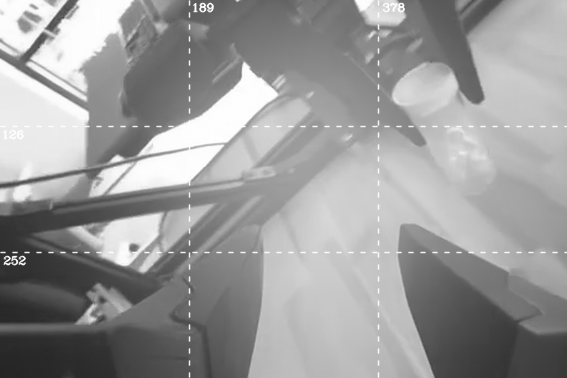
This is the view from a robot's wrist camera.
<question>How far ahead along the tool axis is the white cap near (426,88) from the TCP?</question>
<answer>Around 3.2 inches.</answer>
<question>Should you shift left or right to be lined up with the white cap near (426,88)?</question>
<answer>Right.</answer>
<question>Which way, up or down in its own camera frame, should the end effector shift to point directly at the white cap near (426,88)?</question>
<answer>Up.</answer>
